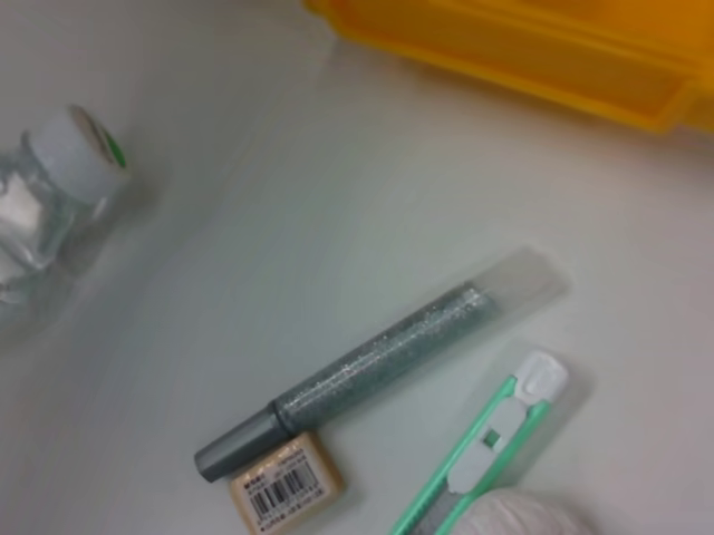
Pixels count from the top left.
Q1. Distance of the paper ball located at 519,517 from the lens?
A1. Approx. 0.186 m.

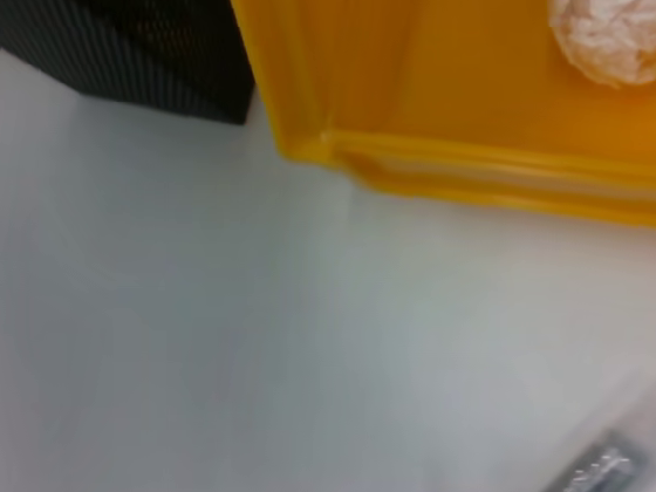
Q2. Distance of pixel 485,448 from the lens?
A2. Approx. 0.215 m.

